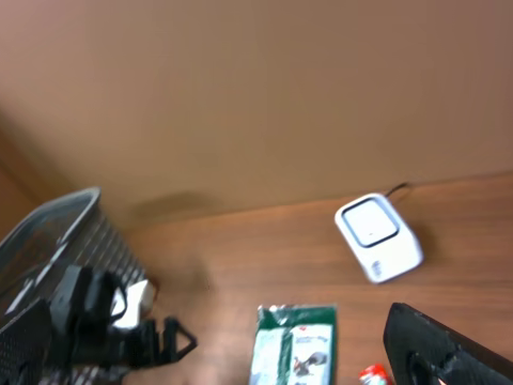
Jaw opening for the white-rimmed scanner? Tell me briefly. To grasp the white-rimmed scanner, the gripper must open about 9.0 cm.
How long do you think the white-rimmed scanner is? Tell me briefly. The maximum extent of the white-rimmed scanner is roughly 13.9 cm.
